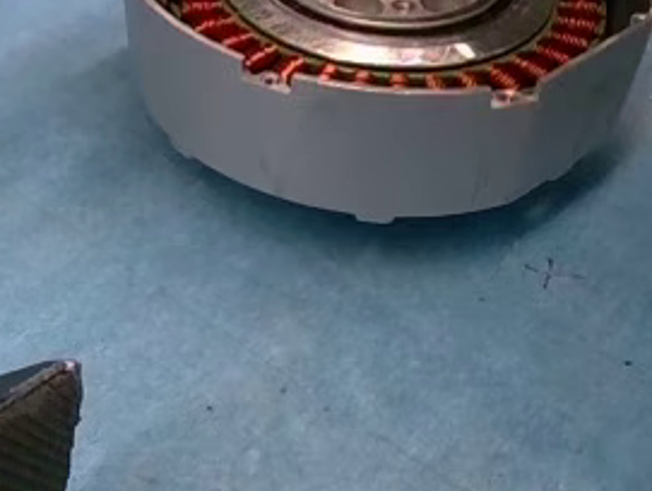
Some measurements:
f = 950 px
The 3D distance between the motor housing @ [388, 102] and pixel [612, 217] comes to 5.8 cm.
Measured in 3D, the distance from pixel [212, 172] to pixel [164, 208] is 1.2 cm.
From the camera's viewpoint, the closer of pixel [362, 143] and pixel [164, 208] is pixel [362, 143].
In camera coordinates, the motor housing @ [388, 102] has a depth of 12.7 cm.
